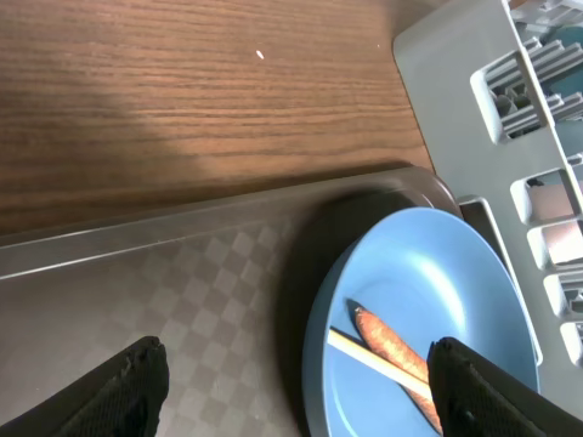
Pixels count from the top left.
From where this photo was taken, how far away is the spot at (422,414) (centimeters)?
27.5 centimeters
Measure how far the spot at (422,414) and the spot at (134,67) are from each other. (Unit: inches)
11.6 inches
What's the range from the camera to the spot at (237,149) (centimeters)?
25.2 centimeters
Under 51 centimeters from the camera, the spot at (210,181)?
yes
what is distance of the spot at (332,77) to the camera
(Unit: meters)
0.317 meters
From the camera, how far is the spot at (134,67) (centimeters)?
22.7 centimeters
